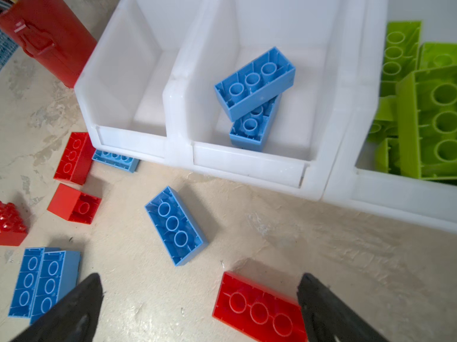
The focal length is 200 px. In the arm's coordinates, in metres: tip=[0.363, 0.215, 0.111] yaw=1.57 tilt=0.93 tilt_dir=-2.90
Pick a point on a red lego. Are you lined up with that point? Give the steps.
Red lego: at (258, 309)
Spot straight below the gripper: (226, 281)
Offset right in the picture ≈ 0.022 m
Offset up in the picture ≈ -0.018 m
Picture right, in the arm's axes = (cos(yaw), sin(yaw)) = (cos(1.57), sin(1.57)) = (0.001, 1.000)
Picture up, in the arm's axes = (-sin(yaw), cos(yaw)) = (-1.000, 0.001)
Move = offset right × picture right + offset up × picture up = 0.022 × (0.001, 1.000) + (-0.018) × (-1.000, 0.001) = (0.018, 0.022) m
Goal = tip + move = (0.363, 0.215) + (0.018, 0.022) = (0.381, 0.237) m
Length of the move = √(0.018² + 0.022²) = 0.028 m
Lined up (within 0.02 m)? 0.028 ≥ 0.02, so no
